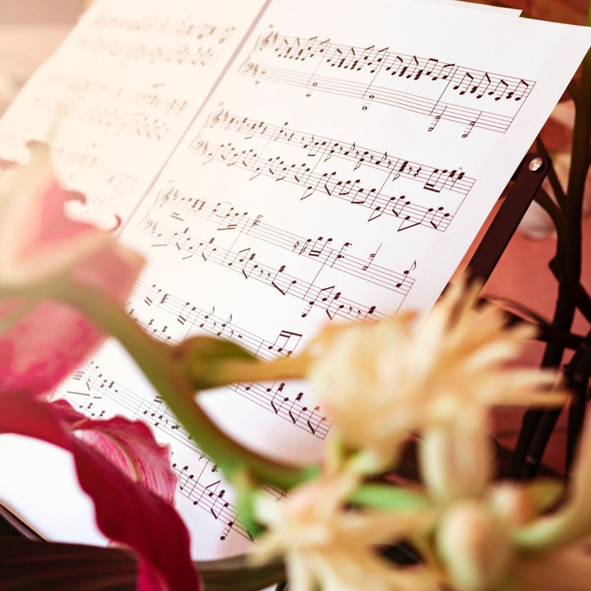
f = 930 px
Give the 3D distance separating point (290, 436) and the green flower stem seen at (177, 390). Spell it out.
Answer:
fourteen centimetres
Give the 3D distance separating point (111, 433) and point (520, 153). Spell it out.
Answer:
twenty-three centimetres
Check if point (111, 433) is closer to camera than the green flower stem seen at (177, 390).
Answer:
no
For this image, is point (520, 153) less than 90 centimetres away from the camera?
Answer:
yes
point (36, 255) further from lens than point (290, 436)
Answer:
no
